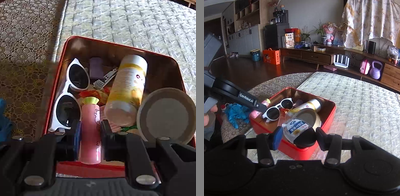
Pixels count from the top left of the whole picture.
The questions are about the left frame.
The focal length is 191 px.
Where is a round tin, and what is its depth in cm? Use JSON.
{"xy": [167, 115], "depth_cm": 21.2}
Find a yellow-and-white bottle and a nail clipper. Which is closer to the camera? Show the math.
Yellow-and-white bottle: at (127, 87), depth: about 24.5 cm
Nail clipper: at (105, 78), depth: about 29.5 cm
Compare the depths: 24.5 < 29.5
Closer: yellow-and-white bottle
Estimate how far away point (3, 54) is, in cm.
31.5
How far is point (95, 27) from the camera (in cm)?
39.9
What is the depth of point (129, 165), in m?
0.069
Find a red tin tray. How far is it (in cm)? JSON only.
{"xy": [66, 51], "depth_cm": 26.9}
